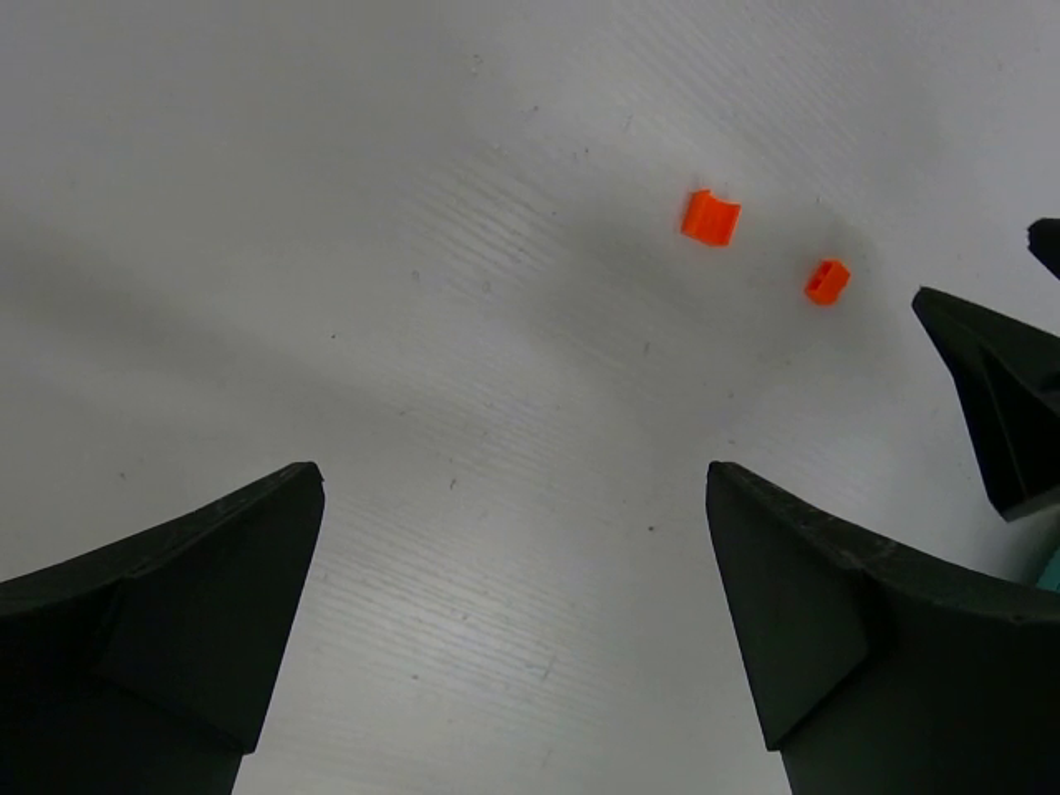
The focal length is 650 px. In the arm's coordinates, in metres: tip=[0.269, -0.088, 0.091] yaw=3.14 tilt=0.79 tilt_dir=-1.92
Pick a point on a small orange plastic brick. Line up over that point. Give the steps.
Small orange plastic brick: at (713, 219)
Spot straight below the gripper: (442, 419)
Error right in the image ≈ 0.100 m
Error up in the image ≈ 0.069 m
Image right, in the arm's axes = (cos(yaw), sin(yaw)) = (cos(3.14), sin(3.14)) = (-1.000, 0.002)
Image up, in the arm's axes = (-sin(yaw), cos(yaw)) = (-0.002, -1.000)
Move = error right * image right + error up * image up = 0.100 * (-1.000, 0.002) + 0.069 * (-0.002, -1.000) = (-0.100, -0.069) m
Target = tip + move = (0.269, -0.088) + (-0.100, -0.069) = (0.169, -0.157) m
Distance to move = sqrt((-0.100)^2 + (-0.069)^2) = 0.121 m
Lined up before the move (within 0.02 m)? 0.121 >= 0.02, so no
